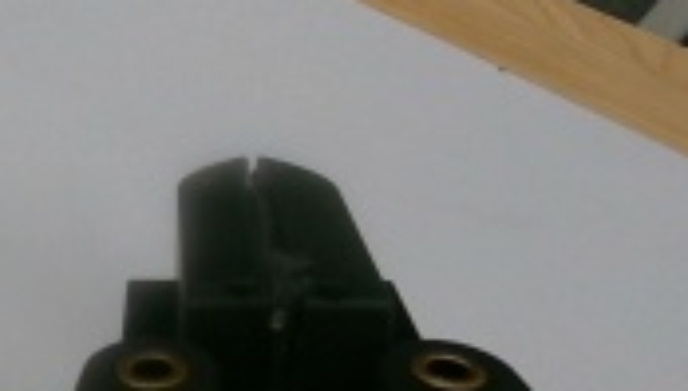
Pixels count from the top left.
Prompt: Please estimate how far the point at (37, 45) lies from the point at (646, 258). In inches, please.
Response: 8.7

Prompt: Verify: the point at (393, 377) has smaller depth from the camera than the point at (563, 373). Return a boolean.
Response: true

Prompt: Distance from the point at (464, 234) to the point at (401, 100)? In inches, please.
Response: 2.5

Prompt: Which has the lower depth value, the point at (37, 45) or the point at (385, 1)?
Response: point at (37, 45)

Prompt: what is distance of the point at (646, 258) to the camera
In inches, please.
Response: 11.5

